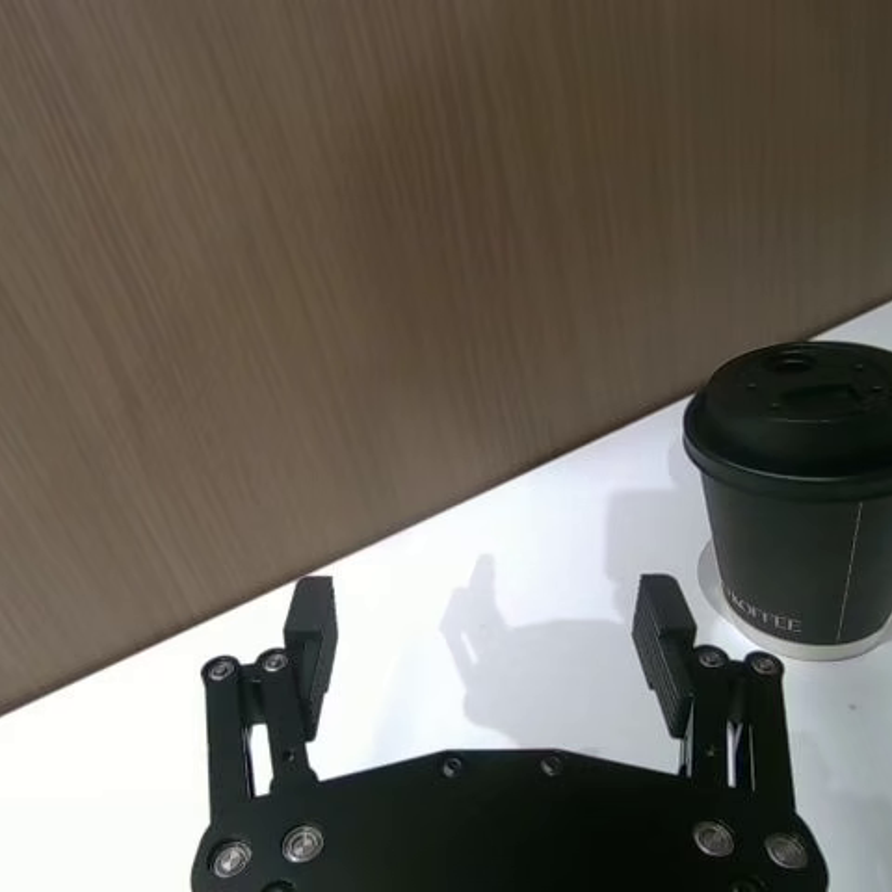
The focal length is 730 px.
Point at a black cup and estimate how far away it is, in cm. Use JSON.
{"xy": [818, 441], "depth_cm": 22.6}
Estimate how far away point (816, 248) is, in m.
0.494
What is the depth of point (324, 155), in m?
0.328
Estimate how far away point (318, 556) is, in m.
0.404
